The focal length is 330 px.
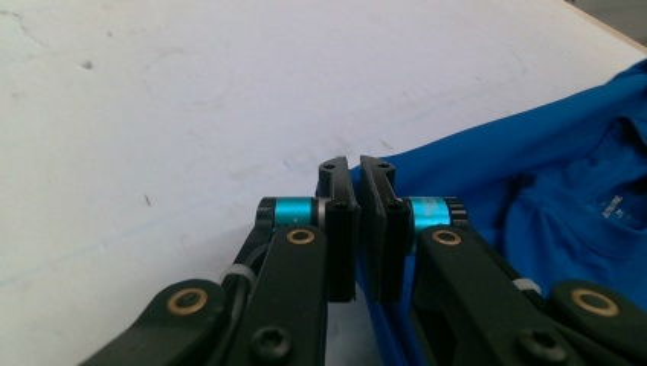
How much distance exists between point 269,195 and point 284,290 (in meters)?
0.101

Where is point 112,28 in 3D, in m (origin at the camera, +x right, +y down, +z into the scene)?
(-0.134, -0.099, 0.209)

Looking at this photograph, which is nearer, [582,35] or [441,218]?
[441,218]

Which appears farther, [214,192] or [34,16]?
[34,16]

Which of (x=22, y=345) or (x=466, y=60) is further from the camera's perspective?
(x=466, y=60)

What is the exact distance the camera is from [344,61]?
0.782 feet

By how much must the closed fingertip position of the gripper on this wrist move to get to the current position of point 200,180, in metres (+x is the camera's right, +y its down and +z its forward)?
(-0.067, -0.003, 0.043)

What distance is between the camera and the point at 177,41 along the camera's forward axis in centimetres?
21.4

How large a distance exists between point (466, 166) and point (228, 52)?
0.542 feet

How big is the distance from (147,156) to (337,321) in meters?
0.115

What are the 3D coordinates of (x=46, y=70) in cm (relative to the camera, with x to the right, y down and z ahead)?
(-14.8, -6.0, 17.6)

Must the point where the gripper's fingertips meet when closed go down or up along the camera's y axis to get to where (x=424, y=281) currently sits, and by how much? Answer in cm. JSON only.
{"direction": "down", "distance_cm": 1.9}

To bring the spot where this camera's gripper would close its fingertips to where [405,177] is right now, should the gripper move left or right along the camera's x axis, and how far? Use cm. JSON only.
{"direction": "right", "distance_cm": 3.3}

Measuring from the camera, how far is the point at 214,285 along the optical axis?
0.198ft

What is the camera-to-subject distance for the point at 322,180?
4.33 inches

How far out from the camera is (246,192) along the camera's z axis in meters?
0.155

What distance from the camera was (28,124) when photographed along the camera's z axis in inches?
6.06

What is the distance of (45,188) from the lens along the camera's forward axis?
0.448 feet

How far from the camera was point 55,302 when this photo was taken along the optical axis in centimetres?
11.3

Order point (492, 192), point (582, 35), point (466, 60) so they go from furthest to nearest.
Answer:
point (582, 35), point (466, 60), point (492, 192)

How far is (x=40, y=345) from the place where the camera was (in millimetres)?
105

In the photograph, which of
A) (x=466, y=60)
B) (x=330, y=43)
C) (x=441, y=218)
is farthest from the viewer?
(x=466, y=60)

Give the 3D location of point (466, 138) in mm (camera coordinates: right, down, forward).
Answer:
(78, -25, 180)

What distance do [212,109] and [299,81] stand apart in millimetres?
60

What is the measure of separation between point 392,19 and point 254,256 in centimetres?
28.7

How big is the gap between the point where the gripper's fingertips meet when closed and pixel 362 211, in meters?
0.013

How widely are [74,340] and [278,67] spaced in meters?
0.177
